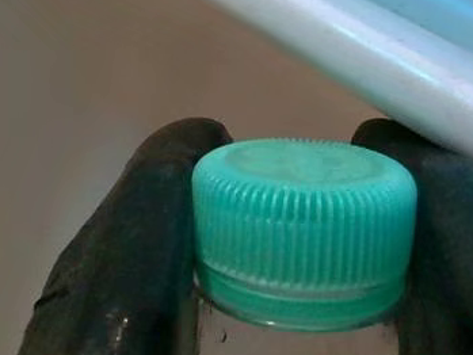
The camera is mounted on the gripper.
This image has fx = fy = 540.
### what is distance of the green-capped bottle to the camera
It's 62 millimeters away.

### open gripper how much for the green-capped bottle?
I'd estimate 27 millimeters.

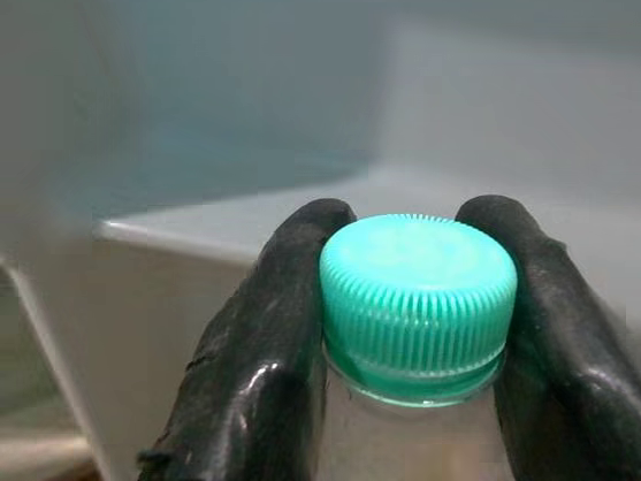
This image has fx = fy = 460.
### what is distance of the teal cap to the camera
It's 61 millimeters away.

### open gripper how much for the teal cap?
I'd estimate 28 millimeters.

